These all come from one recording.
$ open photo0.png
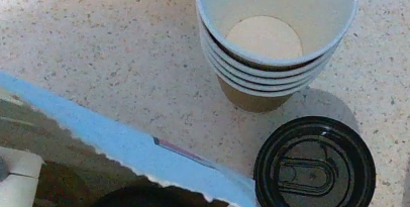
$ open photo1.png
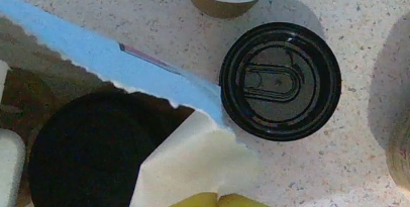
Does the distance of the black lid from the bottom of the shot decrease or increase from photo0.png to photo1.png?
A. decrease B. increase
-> B. increase
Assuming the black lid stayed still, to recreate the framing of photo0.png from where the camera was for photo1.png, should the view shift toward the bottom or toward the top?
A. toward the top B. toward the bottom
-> A. toward the top
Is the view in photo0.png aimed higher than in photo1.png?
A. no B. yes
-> B. yes
